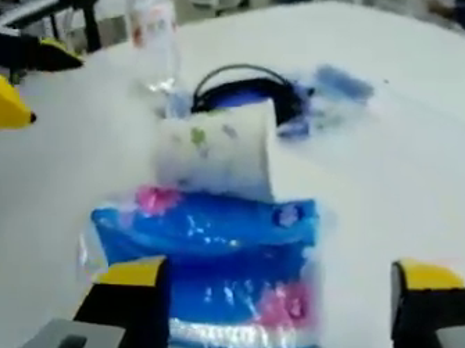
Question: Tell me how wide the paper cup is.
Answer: Approx. 54 mm

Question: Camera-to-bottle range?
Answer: Approx. 296 mm

